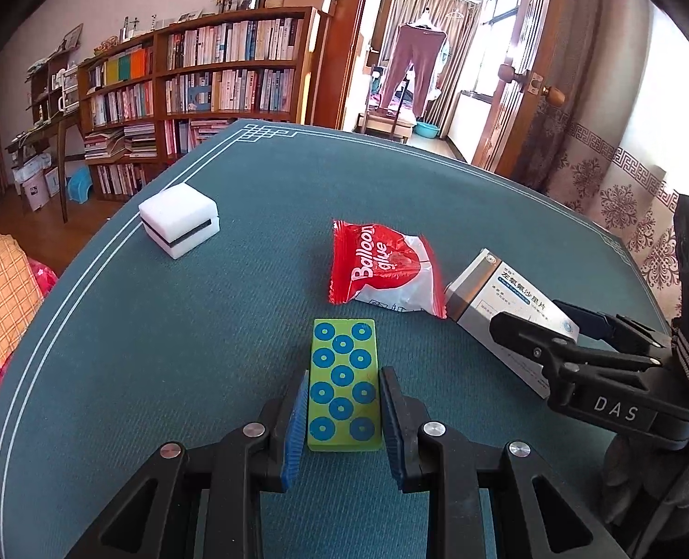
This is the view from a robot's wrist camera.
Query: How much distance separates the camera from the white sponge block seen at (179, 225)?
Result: It's about 0.165 m away.
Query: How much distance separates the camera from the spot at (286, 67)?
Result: It's about 0.945 m away.
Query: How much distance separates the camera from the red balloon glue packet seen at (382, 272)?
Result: It's about 0.159 m away.
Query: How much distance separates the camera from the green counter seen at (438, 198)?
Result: It's about 0.292 m away.
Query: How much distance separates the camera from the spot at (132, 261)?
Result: It's about 0.169 m away.
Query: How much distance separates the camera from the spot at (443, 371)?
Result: It's about 0.149 m away.
